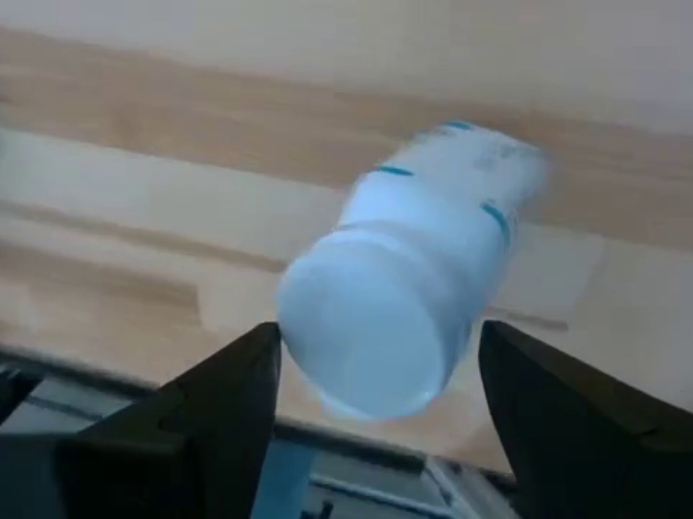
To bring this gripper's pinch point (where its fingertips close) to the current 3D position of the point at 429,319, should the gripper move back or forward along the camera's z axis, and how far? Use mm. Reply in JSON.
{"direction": "back", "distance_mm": 24}

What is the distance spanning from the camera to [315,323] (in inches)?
3.73

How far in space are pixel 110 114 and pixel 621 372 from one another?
226 millimetres

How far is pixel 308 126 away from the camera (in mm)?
160

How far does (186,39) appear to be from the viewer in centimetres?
15.2

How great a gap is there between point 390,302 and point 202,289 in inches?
5.89

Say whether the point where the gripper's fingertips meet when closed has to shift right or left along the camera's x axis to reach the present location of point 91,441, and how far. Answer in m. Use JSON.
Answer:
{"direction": "left", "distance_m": 0.031}

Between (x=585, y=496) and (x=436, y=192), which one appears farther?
(x=436, y=192)

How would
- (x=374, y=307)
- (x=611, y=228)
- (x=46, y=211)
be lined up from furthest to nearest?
1. (x=46, y=211)
2. (x=611, y=228)
3. (x=374, y=307)

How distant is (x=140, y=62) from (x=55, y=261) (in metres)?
0.122

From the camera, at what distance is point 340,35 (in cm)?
14.1

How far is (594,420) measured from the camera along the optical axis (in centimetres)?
6.4

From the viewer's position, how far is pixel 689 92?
0.130 metres

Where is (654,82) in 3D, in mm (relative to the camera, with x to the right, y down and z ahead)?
(86, -49, 130)

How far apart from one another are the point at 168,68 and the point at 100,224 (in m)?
0.085

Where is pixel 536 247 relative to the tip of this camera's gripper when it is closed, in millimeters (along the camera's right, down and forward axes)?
(59, -24, 57)

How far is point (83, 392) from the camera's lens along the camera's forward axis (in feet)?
0.909

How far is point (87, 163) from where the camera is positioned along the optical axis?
189mm

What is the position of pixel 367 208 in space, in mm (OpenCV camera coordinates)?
(4, -11, 100)

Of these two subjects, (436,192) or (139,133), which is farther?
(139,133)

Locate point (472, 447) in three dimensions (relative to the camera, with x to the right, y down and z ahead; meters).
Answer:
(0.064, 0.096, 0.235)

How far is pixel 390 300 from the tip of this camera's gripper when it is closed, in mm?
26

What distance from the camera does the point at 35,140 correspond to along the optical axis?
0.619 feet

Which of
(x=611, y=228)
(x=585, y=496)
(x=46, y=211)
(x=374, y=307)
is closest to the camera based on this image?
(x=585, y=496)

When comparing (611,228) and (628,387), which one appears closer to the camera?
(628,387)

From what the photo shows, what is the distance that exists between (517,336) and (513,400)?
13 millimetres

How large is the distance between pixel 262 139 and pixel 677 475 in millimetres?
149
